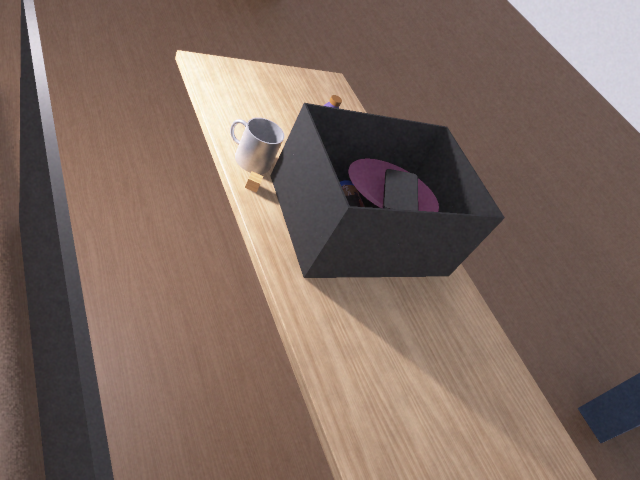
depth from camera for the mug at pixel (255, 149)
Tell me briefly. It's about 1.20 meters away.
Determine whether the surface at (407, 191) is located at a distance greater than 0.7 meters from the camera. Yep.
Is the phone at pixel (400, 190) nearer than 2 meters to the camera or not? Yep.
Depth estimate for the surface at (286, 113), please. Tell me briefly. I'd estimate 1.47 meters.
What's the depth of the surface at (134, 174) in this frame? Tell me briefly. 2.08 meters from the camera.
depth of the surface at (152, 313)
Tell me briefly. Maybe 1.73 meters.
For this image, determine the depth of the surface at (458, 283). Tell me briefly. The surface at (458, 283) sits about 1.30 meters away.
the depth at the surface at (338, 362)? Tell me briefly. Estimated at 1.00 meters.
